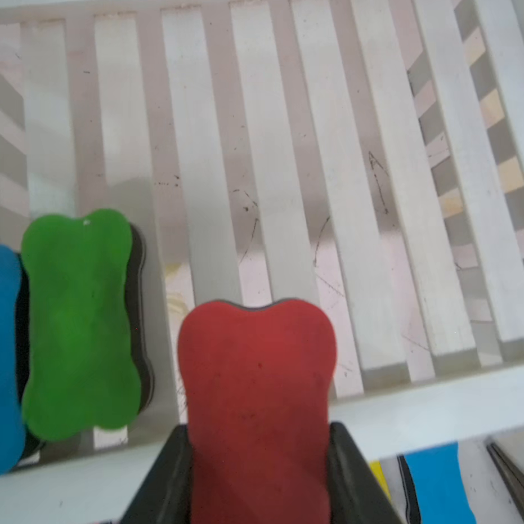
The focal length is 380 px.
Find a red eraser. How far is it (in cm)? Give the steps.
Position in the image: (255, 358)
Edges: (189, 438), (328, 438)
Size in the image = 328 - 189 = 139 px
True size ≈ 3.0 cm
Distance = focal length * true size / size in the image = 380 * 3.0 / 139 = 8.2 cm
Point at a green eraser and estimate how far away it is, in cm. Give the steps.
Position in the image: (83, 390)
Edges: (29, 327), (134, 322)
Size in the image = sqrt((134 - 29)^2 + (327 - 322)^2) = 105 px
True size ≈ 3.5 cm
Distance = focal length * true size / size in the image = 380 * 3.5 / 105 = 12.7 cm
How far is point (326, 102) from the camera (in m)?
0.172
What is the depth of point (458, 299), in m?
0.159
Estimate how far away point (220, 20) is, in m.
0.179
